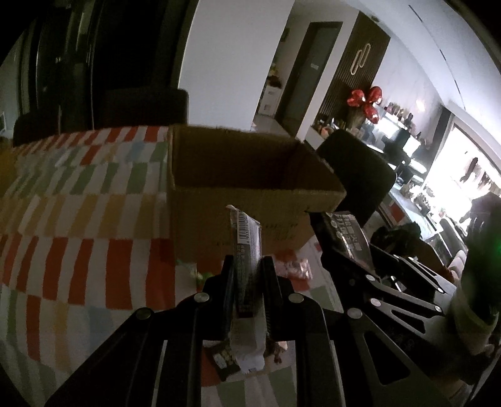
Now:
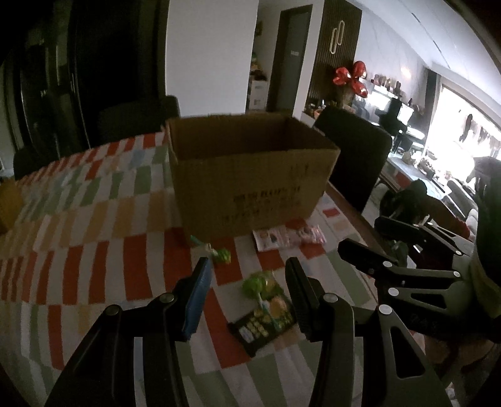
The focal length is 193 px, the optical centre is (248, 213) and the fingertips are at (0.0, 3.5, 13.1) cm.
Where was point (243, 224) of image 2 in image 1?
[233, 250]
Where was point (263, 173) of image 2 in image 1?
[264, 208]
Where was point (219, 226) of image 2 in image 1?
[207, 249]
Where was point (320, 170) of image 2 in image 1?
[321, 209]
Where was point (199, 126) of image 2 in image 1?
[206, 136]
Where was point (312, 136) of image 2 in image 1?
[319, 172]
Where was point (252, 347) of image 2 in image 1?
[224, 372]
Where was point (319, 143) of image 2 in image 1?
[325, 179]
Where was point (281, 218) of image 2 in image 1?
[271, 249]
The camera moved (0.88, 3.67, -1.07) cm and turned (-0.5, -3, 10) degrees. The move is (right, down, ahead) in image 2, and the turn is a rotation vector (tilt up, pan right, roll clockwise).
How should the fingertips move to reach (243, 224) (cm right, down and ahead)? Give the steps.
Same point in image 1: (233, 250)
Lens distortion: small
With the camera's turn undone = (233, 250) rotated by (0.5, 3, -10) degrees = (250, 249)
Disparity in y = 249 - 224 = 25 px
Pixels from centre = 249 - 213 = 36 px
Depth = (focal length * move down - pixels from centre * move ahead) / disparity = (193 * 3.67 - 36 * (-1.07)) / 25 = (708.31 - (-38.52)) / 25 = 746.83 / 25 = 29.9 cm
Right of the camera = (x - centre x) * depth / focal length = (243 - 248) * 29.9 / 193 = -0.8 cm
Down from the camera = (y - centre y) * depth / focal length = (224 - 213) * 29.9 / 193 = 1.7 cm
From the fingertips = (right, down, depth) - fingertips = (-0.8, 1.7, 29.9) - (0.0, 3.5, 13.1) = (-0.8, -1.8, 16.8) cm
Would the fingertips close on that exact spot? no
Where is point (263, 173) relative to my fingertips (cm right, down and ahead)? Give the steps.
Same point in image 1: (264, 208)
Lens distortion: small
With the camera's turn undone = (264, 208) rotated by (0.5, 3, -10) degrees = (273, 203)
Disparity in y = 203 - 173 = 30 px
Pixels from centre = 203 - 213 = -10 px
Depth = (focal length * move down - pixels from centre * move ahead) / disparity = (193 * 3.67 - (-10) * (-1.07)) / 30 = (708.31 - 10.7) / 30 = 697.61 / 30 = 23.3 cm
Right of the camera = (x - centre x) * depth / focal length = (263 - 248) * 23.3 / 193 = 1.8 cm
Down from the camera = (y - centre y) * depth / focal length = (173 - 213) * 23.3 / 193 = -4.8 cm
From the fingertips = (right, down, depth) - fingertips = (1.8, -4.8, 23.3) - (0.0, 3.5, 13.1) = (1.8, -8.3, 10.2) cm
Would the fingertips close on that exact spot? no
